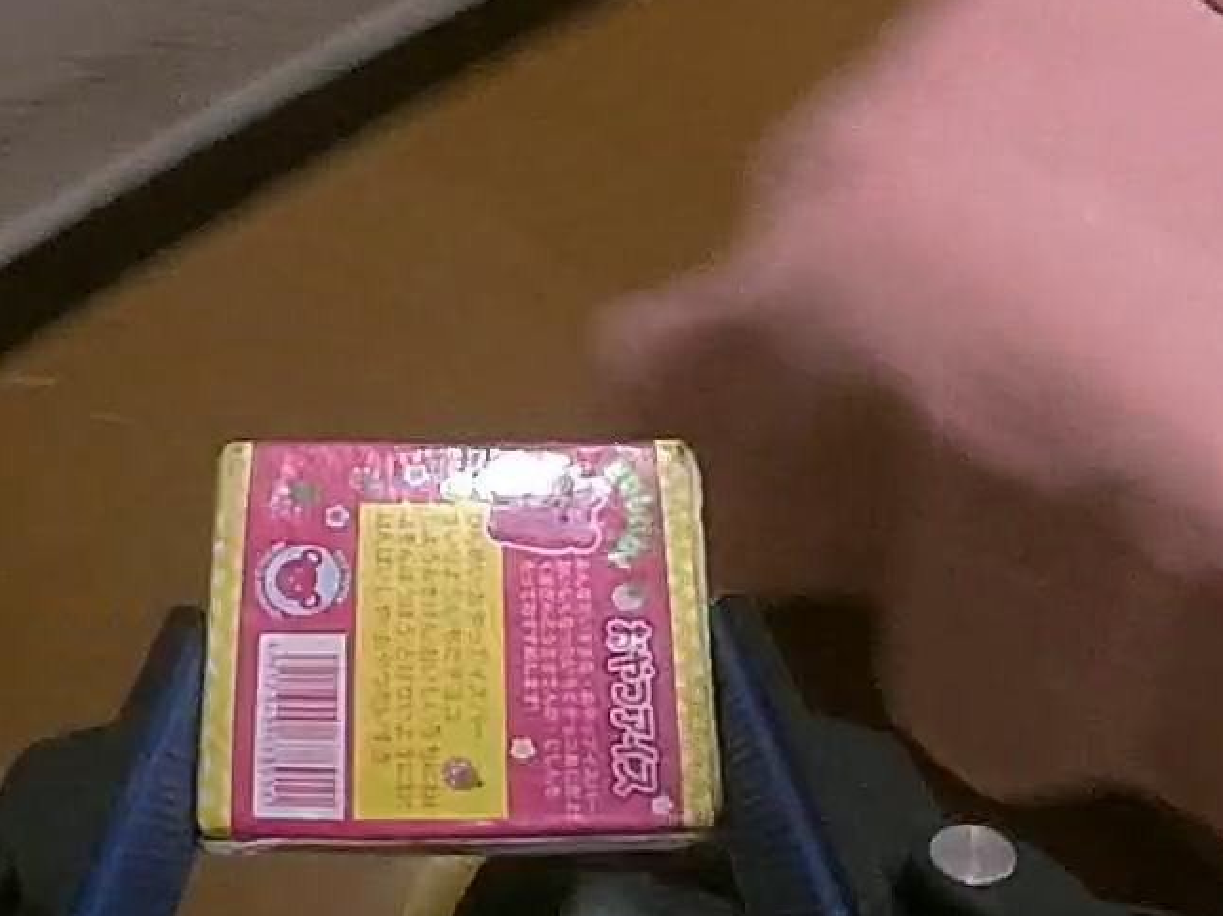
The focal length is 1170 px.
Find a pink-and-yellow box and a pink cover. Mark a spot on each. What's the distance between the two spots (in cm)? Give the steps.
Pink-and-yellow box: pixel (460, 648), depth ~ 11.9 cm
Pink cover: pixel (1222, 467), depth ~ 36.3 cm
Gap in the image plane ~ 28.1 cm
Depth gap = 36.3 - 11.9 = 24.4 cm
Straight-line distance = sqrt(gap in the image plane**2 + depth gap**2) = sqrt(28.1**2 + 24.4**2) = 37.2 cm
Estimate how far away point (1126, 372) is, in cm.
38.9
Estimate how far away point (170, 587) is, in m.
0.878
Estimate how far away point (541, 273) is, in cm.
107.9
